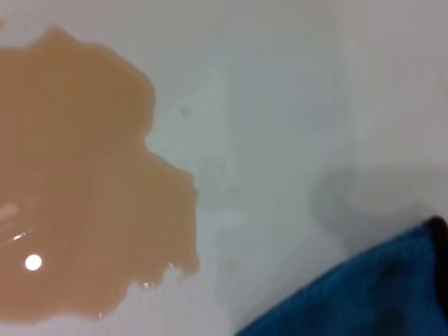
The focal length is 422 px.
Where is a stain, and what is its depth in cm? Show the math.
Location: (78, 182)
Endpoints: (98, 45), (98, 313)
Apparent span = 313 - 45 = 268 px
True span ≈ 11.5 cm
Distance = focal length * true span / apparent span = 422 * 11.5 / 268 = 18.1 cm
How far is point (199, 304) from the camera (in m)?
0.181
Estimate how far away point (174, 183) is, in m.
0.186
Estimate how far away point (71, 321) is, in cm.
17.4
